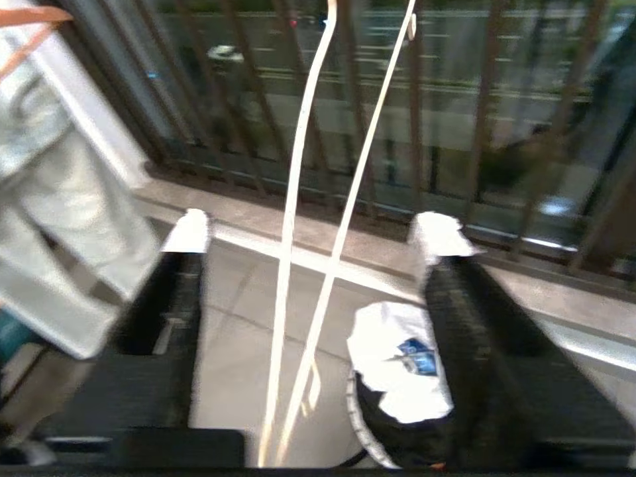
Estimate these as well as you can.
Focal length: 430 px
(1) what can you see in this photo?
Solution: there's a barred railing, two pale hanging cords, a tiled floor, pale fabric hanging on the left, a crumpled white thing on top of a dark round object, a road outside and the gripper's two dark fingers with white tips.
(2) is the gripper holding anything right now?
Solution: it doesn't look like it's gripping anything, though two pale cords hang down between its fingers.
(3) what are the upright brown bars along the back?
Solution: they look like the bars of a balcony railing.
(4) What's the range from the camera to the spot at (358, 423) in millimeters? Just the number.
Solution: 993
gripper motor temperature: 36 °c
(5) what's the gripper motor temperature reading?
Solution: the gripper motor is at 36 °c.
